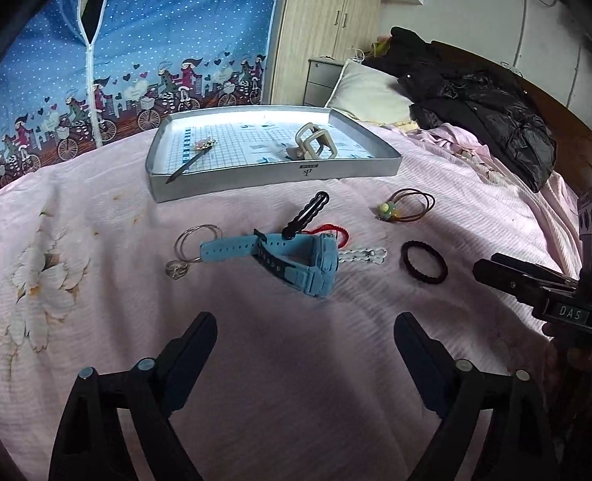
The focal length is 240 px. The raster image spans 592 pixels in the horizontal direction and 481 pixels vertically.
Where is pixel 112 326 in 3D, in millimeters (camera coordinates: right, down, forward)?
(-135, 61, 128)

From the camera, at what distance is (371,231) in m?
0.245

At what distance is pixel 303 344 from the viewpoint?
0.472 ft

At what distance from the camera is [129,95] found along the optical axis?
60.1cm

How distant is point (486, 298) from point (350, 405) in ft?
0.617

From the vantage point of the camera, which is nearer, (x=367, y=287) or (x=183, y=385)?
(x=183, y=385)

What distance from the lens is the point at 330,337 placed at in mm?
148

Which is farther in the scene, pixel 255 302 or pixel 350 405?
pixel 255 302

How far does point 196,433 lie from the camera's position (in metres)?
0.087

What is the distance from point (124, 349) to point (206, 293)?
7.7 cm

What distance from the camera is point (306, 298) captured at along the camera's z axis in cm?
17.1

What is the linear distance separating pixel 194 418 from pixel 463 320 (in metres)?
0.221

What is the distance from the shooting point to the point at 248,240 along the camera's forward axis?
19.8 cm

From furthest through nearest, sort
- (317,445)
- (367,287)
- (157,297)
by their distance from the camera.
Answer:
1. (367,287)
2. (157,297)
3. (317,445)

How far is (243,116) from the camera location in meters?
0.424

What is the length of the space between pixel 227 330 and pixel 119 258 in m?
0.125

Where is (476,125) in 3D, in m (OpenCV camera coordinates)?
(0.562, -0.371, 0.523)

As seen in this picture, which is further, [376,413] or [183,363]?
[376,413]

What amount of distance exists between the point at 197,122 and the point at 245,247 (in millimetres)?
340

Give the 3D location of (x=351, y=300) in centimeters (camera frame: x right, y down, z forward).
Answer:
(4.2, 4.6, 17.4)

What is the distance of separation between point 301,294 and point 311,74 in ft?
4.245

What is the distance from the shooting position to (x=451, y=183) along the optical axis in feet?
1.078

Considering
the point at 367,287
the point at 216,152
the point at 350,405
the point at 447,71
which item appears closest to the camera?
the point at 350,405
